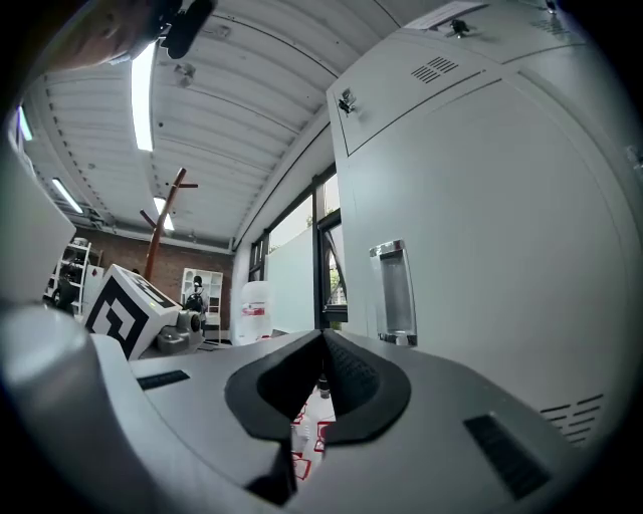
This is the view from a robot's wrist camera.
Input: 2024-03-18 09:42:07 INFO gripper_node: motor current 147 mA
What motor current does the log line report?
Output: 147 mA
Input: Looking at this photo, what's the depth of the handle at (393, 294) (metres)? Just the number.
Output: 0.14
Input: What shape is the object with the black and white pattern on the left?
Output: It is shaped like a box or cube.
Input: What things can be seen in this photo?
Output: There is a gripper, a large pale cabinet, a patterned box, a wooden pole, white shelves, windows, a brick wall and ceiling lights.
Input: Looking at this photo, is pixel (303, 183) farther from the camera than pixel (267, 277)? Yes or no?
Output: No
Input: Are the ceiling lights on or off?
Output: They are on.
Input: Next, the distance between pixel (222, 306) and pixel (318, 281). I need it in metres. Just the number.
Output: 3.43
Input: how far is it pixel (267, 277) to the handle at (393, 294)
I need it in metres. Just the number.
Output: 2.61
